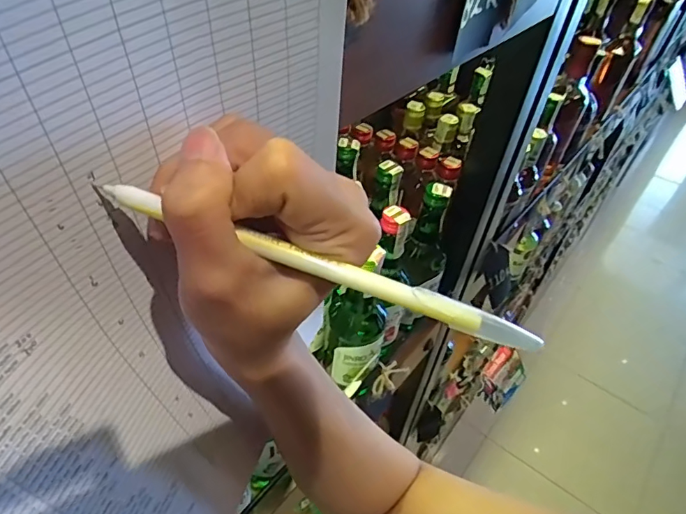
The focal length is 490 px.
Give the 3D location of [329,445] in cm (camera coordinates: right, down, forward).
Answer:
(-0.7, 9.9, 25.6)

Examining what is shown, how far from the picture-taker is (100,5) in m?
0.122

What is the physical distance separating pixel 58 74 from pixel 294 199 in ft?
0.216

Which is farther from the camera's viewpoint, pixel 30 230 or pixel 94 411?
pixel 94 411

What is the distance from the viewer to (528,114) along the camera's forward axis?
519 millimetres

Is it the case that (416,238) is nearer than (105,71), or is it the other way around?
(105,71)

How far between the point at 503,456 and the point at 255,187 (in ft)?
7.667

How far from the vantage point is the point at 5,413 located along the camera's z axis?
0.144m

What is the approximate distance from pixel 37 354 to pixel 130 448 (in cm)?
6.2

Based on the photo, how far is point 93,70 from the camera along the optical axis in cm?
12.8

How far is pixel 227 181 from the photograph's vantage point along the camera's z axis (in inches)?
5.28

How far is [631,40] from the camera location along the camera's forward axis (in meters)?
1.139

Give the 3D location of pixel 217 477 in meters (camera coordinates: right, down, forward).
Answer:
(-0.065, 0.114, 0.248)

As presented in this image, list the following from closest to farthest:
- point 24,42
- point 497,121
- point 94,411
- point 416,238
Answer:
point 24,42, point 94,411, point 497,121, point 416,238

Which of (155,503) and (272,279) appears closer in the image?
(272,279)

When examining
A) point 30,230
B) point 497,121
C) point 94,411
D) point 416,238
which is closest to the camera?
point 30,230

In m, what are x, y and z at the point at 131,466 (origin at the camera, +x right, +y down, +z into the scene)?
(-0.085, 0.084, 0.192)

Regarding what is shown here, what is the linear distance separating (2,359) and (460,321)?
140 mm

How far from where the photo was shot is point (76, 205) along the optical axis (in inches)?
5.66

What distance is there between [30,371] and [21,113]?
0.081 m

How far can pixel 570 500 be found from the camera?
2.058 metres

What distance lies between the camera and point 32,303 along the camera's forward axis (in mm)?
147

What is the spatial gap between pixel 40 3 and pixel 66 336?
3.98 inches
